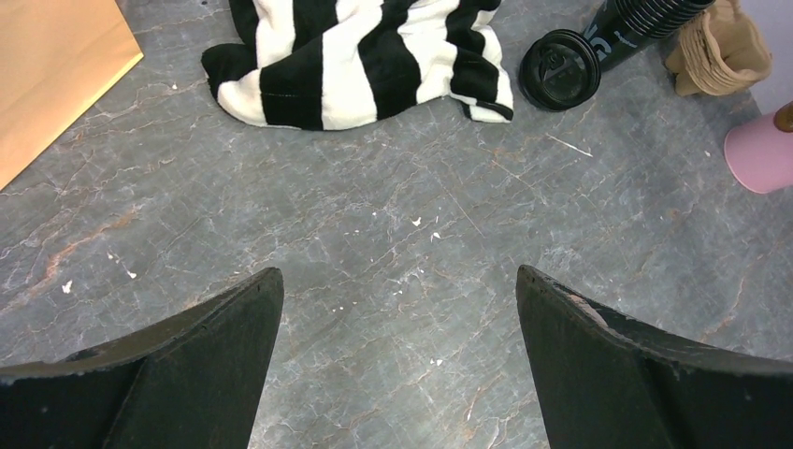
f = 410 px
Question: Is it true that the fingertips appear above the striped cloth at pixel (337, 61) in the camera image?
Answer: No.

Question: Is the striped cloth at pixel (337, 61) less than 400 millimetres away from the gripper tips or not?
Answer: Yes.

